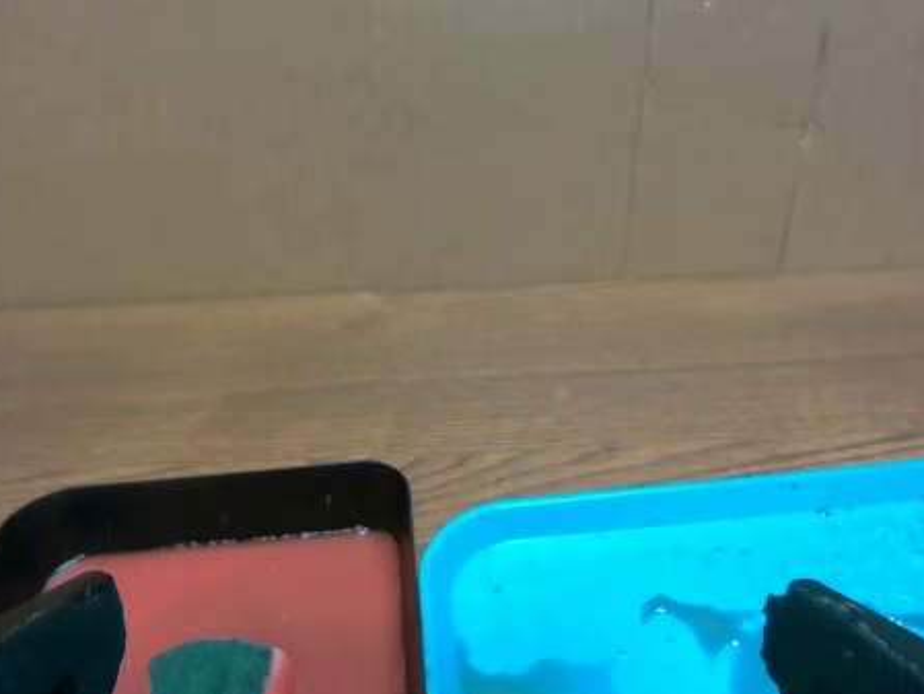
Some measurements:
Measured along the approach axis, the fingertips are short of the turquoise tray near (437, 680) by 11.5 cm.
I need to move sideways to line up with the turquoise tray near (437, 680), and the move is 0.4 cm left.
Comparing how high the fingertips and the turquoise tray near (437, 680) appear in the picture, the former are higher.
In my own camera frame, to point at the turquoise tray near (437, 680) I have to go down.
